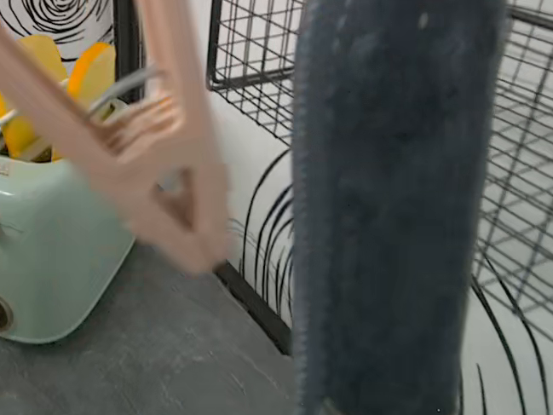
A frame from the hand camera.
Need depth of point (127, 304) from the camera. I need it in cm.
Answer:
Close to 59.9 cm.
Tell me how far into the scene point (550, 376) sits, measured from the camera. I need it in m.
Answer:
0.455 m.
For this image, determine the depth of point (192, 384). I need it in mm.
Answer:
Approximately 536 mm.
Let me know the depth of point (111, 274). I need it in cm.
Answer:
59.3 cm, roughly.
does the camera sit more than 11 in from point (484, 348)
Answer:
yes
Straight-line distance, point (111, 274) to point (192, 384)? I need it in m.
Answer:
Roughly 0.134 m in a straight line.
